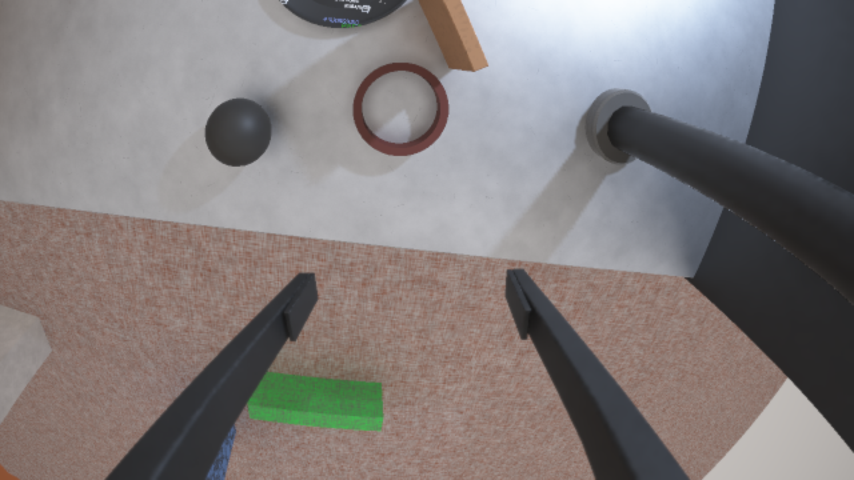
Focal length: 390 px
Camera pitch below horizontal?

63°

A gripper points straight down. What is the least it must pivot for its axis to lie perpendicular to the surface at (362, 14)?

25°

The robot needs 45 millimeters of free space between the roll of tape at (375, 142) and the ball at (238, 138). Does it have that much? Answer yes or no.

Yes

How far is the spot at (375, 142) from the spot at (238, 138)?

131 millimeters

